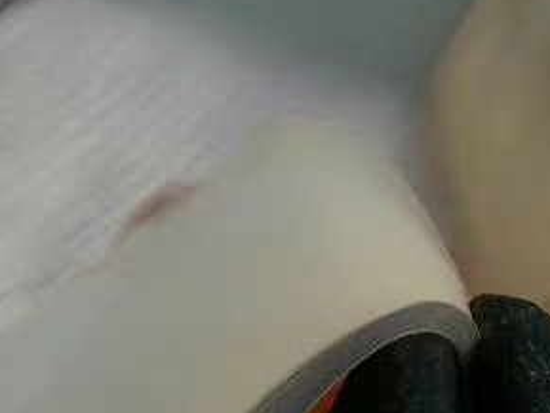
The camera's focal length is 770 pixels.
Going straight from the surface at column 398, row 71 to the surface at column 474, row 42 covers 104 mm.
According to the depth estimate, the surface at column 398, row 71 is 913 mm from the camera.
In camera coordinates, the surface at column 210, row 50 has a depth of 803 mm.
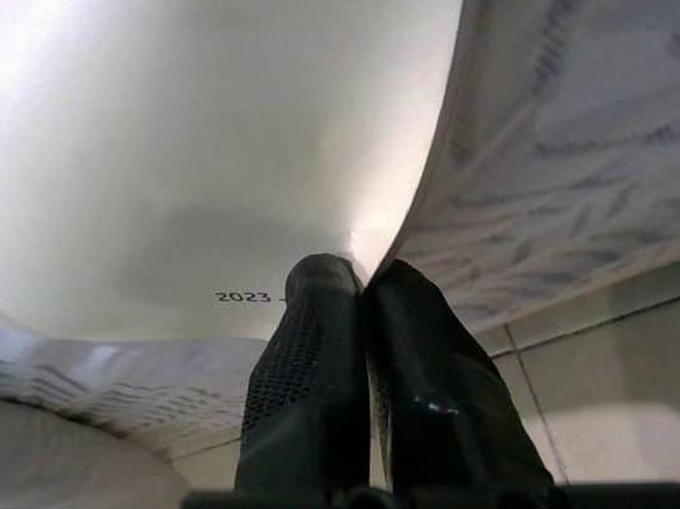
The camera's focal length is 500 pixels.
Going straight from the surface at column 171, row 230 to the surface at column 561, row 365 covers 439 mm.
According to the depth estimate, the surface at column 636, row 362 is 410 mm from the camera.
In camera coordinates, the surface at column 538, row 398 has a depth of 474 mm.
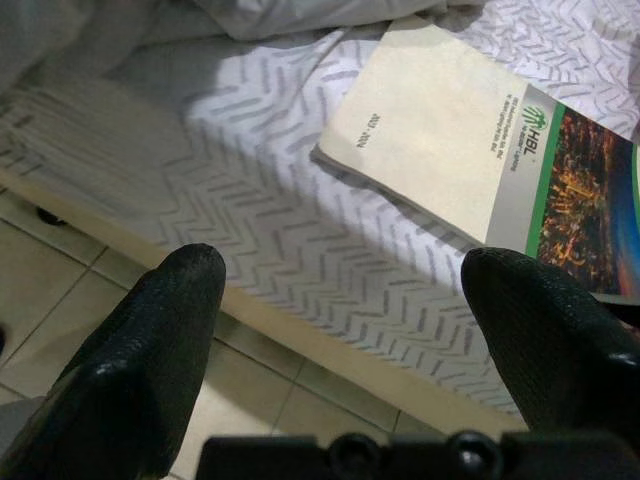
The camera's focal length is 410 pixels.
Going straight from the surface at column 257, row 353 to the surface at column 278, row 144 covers 451 mm.
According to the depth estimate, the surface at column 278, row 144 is 293 mm from the camera.
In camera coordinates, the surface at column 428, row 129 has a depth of 328 mm.
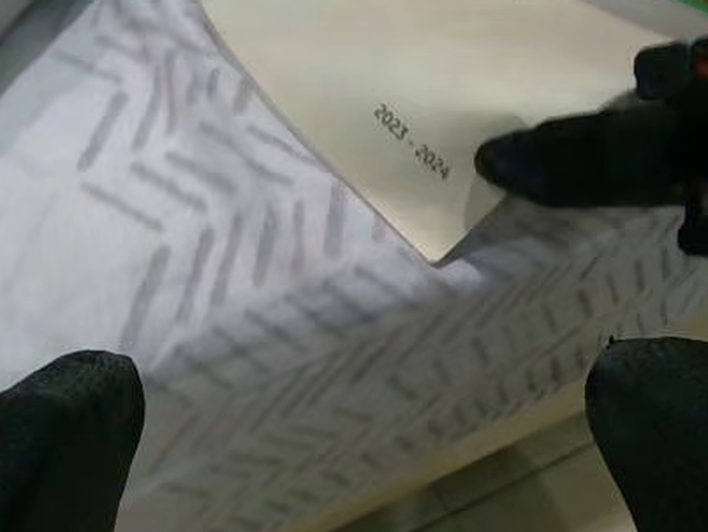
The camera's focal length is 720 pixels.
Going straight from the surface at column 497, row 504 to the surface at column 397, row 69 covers 498 mm.
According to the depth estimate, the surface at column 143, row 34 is 291 mm from the camera.
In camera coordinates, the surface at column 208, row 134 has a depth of 270 mm.
